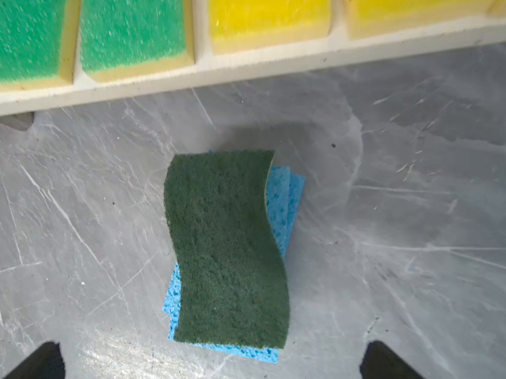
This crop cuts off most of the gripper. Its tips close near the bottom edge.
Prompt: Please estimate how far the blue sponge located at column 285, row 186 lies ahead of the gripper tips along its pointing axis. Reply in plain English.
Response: The blue sponge located at column 285, row 186 lies ahead of the gripper tips, along the gripper axis, by 4.8 inches.

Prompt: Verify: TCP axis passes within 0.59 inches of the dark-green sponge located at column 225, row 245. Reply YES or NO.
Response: NO

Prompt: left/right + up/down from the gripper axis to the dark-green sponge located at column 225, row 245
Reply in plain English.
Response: In the gripper's frame, pointing the fingers straight at the dark-green sponge located at column 225, row 245 calls for a shift of 0.3 inches right and 1.0 inches down.

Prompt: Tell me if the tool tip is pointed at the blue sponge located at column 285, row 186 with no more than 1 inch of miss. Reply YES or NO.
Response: NO

